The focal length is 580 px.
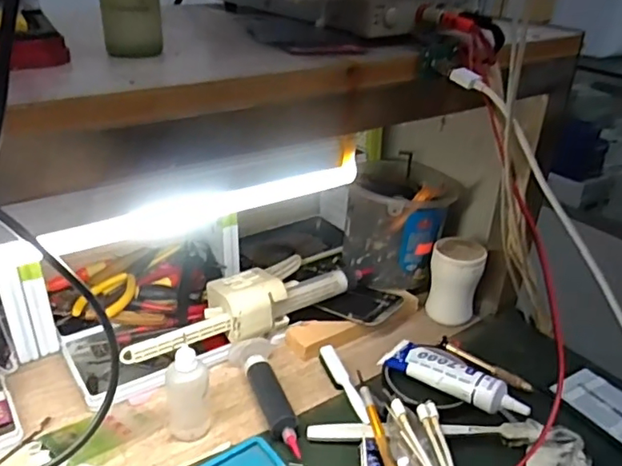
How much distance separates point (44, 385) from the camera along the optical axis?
0.525 metres

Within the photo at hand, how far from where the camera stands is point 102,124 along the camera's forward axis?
297 millimetres

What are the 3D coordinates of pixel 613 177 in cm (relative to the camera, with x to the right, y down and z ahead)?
(60.1, -10.9, 115.3)

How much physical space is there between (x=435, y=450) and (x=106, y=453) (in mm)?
262

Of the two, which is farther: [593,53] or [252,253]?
[593,53]

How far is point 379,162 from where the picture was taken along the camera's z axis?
0.685m

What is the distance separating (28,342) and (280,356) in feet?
0.789

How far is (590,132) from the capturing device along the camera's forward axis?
3.886 feet

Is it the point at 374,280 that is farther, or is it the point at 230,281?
the point at 374,280

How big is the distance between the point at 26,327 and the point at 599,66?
118.5cm

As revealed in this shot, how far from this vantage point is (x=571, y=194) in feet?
3.956

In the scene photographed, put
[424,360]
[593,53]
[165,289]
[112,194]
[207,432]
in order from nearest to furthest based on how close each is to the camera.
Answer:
[112,194]
[207,432]
[424,360]
[165,289]
[593,53]

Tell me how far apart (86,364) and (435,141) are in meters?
0.448

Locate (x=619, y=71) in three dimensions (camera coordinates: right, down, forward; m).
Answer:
(0.645, -0.338, 1.219)

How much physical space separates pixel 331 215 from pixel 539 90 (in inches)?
14.38

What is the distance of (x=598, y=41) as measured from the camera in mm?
1146

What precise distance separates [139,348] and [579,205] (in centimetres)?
100.5

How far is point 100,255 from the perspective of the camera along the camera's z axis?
65.5 cm

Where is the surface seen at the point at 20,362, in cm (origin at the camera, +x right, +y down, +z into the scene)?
(-27.6, 12.3, 54.2)

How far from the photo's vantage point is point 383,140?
2.326 ft

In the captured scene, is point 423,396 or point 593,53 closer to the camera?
point 423,396

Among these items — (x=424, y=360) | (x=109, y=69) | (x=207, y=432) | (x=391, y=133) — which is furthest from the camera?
(x=391, y=133)

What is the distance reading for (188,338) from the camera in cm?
52.3
